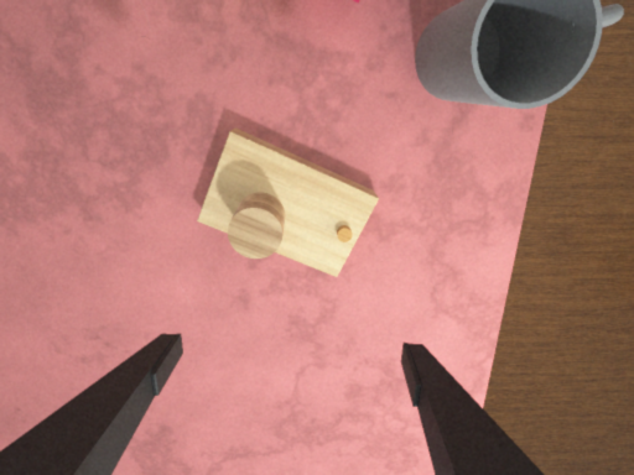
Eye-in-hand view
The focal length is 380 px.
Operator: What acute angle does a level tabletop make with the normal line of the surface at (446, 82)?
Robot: 0 deg
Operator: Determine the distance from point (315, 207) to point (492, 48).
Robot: 19 cm
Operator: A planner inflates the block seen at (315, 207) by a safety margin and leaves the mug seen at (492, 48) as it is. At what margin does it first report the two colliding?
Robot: 9 cm
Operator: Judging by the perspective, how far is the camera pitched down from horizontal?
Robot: 68 deg
